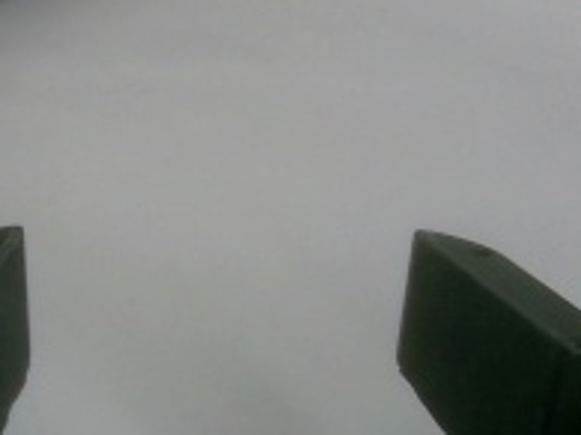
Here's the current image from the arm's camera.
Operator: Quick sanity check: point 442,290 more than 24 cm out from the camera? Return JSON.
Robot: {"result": false}
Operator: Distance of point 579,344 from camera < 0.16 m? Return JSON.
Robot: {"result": true}
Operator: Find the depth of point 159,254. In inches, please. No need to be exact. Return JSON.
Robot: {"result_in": 10}
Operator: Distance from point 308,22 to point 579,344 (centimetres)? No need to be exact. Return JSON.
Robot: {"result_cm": 33}
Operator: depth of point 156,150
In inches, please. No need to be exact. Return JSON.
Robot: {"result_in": 12}
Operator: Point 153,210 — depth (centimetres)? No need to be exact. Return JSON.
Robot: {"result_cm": 28}
